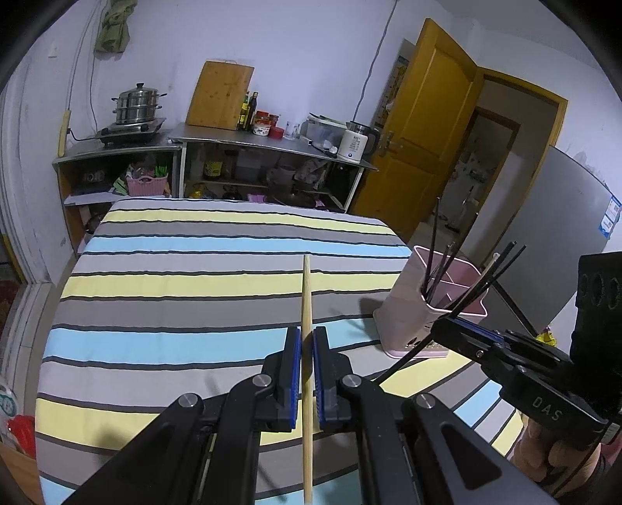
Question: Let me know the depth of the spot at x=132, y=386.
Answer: From the viewpoint of this photo, the spot at x=132, y=386 is 18.4 centimetres away.

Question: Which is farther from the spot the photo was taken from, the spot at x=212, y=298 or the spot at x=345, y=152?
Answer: When the spot at x=212, y=298 and the spot at x=345, y=152 are compared by camera distance, the farther is the spot at x=345, y=152.

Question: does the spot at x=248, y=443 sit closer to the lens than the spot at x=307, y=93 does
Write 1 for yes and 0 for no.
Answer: 1

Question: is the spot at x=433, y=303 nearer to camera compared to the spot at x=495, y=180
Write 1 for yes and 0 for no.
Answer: 1

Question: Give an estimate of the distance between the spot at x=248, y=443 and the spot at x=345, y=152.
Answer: The distance separating the spot at x=248, y=443 and the spot at x=345, y=152 is roughly 139.4 centimetres.

